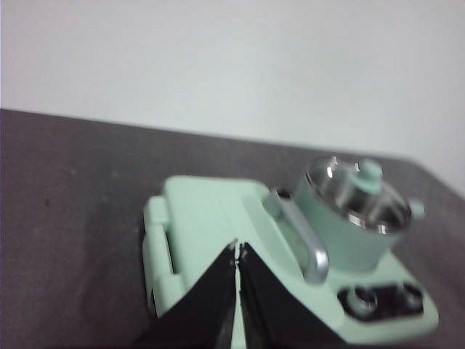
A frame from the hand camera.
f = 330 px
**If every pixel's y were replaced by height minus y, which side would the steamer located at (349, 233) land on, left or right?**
right

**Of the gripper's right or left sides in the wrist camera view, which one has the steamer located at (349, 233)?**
right

